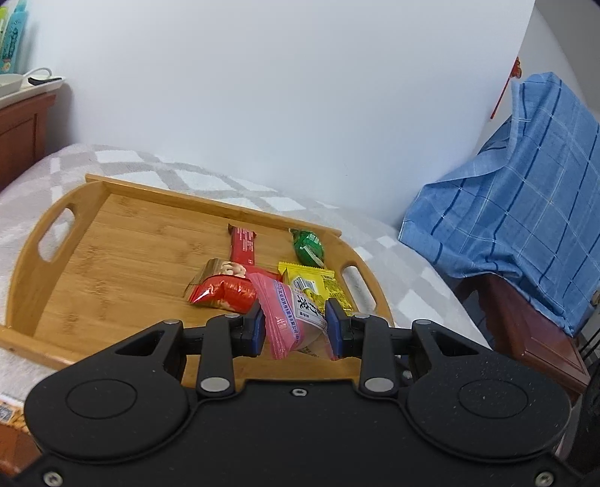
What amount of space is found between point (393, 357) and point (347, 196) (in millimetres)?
637

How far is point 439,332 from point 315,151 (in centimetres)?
56.3

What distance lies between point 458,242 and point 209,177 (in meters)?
0.628

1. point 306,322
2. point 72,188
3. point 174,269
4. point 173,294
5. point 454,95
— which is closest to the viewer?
point 306,322

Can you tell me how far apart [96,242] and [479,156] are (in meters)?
0.846

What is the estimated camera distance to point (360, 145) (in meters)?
0.614

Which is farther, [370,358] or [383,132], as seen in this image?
[383,132]

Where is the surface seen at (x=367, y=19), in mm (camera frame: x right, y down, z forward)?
(143, -451, 440)

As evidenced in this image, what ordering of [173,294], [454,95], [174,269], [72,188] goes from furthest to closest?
[454,95] > [72,188] > [174,269] > [173,294]

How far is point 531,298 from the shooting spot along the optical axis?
1.934 ft

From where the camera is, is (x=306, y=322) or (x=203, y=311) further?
(x=203, y=311)

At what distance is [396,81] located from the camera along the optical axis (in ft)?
1.748

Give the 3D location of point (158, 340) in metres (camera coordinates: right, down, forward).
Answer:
(-0.049, 0.037, 0.085)

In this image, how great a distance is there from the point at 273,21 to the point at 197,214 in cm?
40.1

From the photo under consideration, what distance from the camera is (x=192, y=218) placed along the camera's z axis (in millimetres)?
331

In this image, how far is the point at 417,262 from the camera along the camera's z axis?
0.569 meters

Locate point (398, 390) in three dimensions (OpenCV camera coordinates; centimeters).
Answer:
(2.4, 3.7, 5.7)

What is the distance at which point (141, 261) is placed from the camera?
0.243 metres

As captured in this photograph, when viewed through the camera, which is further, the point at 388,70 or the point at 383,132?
the point at 383,132

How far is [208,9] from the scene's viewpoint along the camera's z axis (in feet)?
1.241

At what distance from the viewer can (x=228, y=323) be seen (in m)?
0.097

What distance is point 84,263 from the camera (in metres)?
0.204

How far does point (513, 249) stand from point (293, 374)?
747 mm
